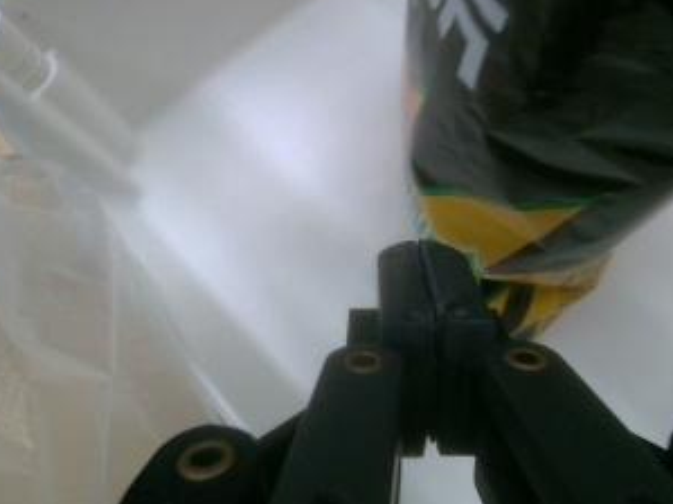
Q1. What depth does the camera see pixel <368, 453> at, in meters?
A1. About 0.054 m.

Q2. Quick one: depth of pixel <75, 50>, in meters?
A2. I'd say 0.197 m.

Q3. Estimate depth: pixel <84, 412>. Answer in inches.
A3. Its depth is about 7.7 in.

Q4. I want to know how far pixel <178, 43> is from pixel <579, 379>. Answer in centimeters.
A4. Best guess: 22.1 cm.

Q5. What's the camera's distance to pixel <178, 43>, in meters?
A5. I'd estimate 0.225 m.

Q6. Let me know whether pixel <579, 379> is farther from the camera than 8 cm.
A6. No.

